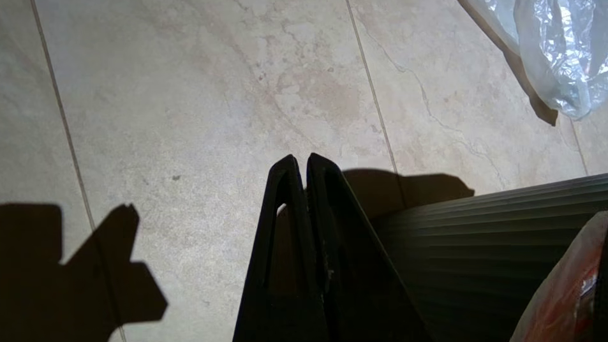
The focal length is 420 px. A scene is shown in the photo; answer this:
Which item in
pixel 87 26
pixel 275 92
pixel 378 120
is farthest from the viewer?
pixel 378 120

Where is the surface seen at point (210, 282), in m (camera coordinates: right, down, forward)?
(-0.081, 0.097, 0.351)

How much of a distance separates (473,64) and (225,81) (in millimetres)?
307

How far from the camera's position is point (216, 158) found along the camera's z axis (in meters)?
0.371

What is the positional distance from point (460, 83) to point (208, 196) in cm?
32.7

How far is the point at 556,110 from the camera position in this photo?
0.534 metres

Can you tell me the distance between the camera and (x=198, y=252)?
350mm

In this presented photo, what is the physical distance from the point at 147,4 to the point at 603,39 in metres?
0.505

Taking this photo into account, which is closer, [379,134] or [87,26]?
[87,26]

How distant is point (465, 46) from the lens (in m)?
0.518

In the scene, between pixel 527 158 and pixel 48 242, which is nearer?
pixel 48 242

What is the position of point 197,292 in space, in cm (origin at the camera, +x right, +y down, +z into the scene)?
(-9.2, 10.4, 34.5)

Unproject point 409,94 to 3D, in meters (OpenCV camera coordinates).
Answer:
(0.114, -0.084, 0.474)

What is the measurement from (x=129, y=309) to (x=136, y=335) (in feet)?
0.074

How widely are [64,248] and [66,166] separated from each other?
6.5cm

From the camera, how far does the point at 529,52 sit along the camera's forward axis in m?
0.523

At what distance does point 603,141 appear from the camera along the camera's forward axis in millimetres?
593

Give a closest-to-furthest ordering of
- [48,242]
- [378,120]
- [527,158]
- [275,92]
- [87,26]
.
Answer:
[48,242] < [87,26] < [275,92] < [378,120] < [527,158]

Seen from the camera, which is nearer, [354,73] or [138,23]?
[138,23]

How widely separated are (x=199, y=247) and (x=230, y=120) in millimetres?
119

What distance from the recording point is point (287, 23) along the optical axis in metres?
0.423

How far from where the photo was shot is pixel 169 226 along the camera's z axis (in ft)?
1.127

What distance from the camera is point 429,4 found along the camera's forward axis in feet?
1.653
